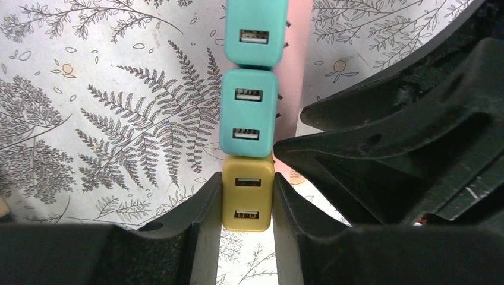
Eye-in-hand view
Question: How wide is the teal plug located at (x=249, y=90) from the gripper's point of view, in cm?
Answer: 2.5 cm

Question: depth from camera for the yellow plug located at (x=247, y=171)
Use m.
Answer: 0.124 m

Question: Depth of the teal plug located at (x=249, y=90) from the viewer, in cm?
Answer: 11.4 cm

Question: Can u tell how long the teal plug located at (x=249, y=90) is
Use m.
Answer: 0.039 m

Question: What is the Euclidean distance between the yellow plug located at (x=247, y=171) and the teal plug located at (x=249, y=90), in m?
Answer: 0.039 m

